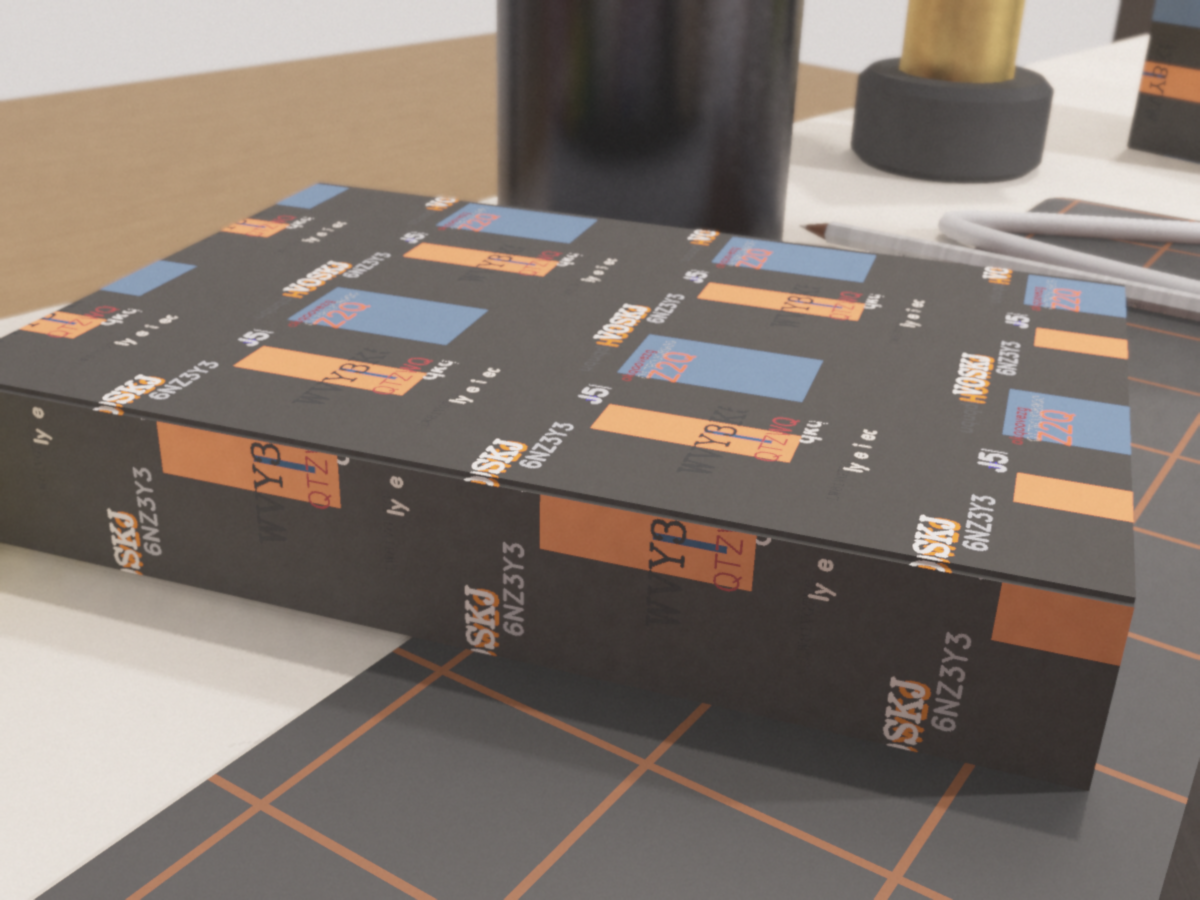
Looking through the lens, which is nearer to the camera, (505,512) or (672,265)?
(505,512)

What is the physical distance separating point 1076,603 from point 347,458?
11.1cm

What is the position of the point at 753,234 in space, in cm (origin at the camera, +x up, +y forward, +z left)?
(6.0, 37.5, -4.3)

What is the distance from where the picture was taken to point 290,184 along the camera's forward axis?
3678 millimetres

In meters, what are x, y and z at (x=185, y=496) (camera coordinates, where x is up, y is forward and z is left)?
(-0.008, 0.228, 0.071)

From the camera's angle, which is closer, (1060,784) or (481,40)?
(1060,784)

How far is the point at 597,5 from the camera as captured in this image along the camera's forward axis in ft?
1.108

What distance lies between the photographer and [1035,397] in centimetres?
24.0

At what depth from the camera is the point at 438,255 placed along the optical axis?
30.1cm

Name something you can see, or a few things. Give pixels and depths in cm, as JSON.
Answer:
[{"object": "mug", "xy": [649, 110], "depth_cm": 34.7}]

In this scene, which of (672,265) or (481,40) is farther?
(481,40)

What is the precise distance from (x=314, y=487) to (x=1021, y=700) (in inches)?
4.48

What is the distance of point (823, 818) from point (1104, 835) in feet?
0.128

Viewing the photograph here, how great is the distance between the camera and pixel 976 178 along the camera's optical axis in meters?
0.497

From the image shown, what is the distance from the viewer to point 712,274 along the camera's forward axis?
0.295m

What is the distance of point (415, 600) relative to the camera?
221 millimetres

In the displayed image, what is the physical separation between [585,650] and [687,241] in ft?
0.435

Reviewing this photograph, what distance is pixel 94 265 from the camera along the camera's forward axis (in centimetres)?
303.5
